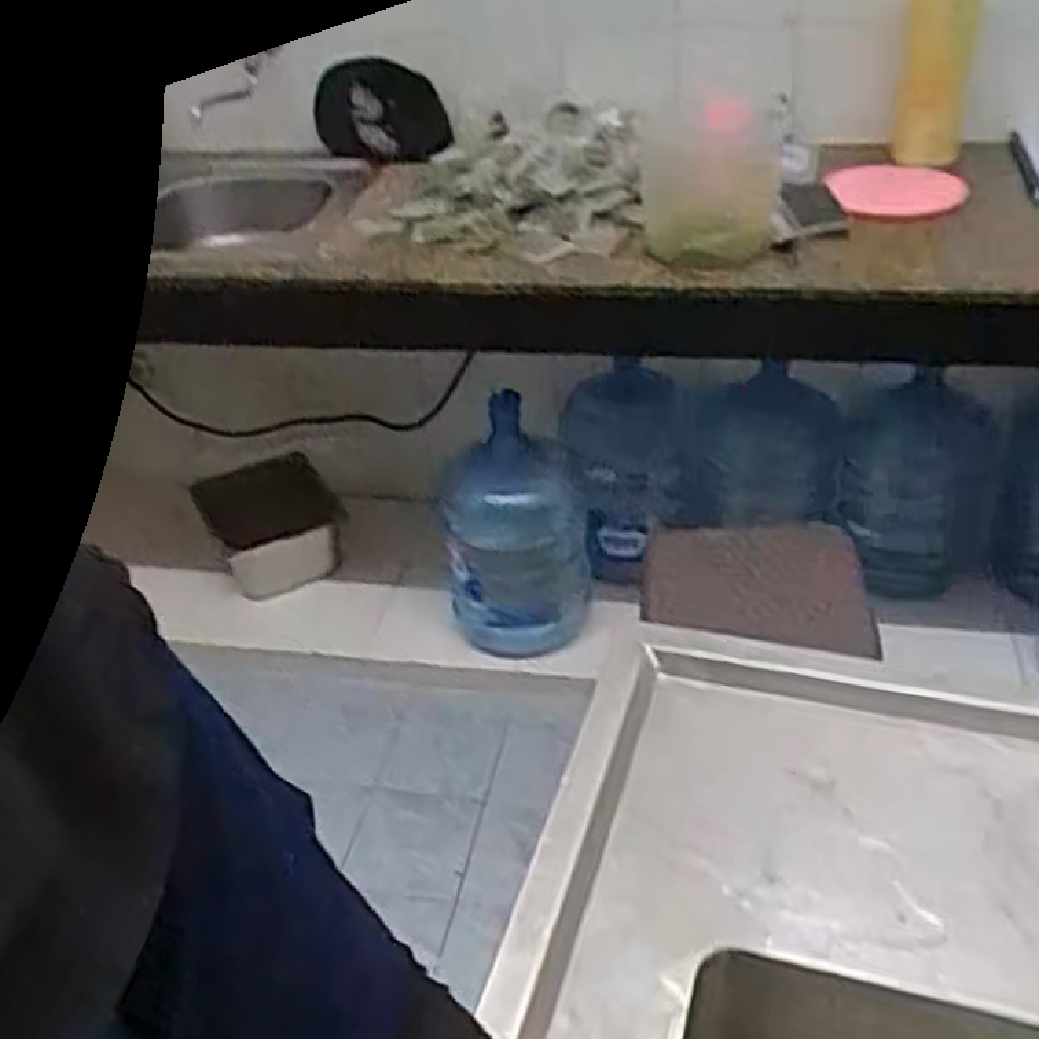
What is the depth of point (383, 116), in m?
1.738
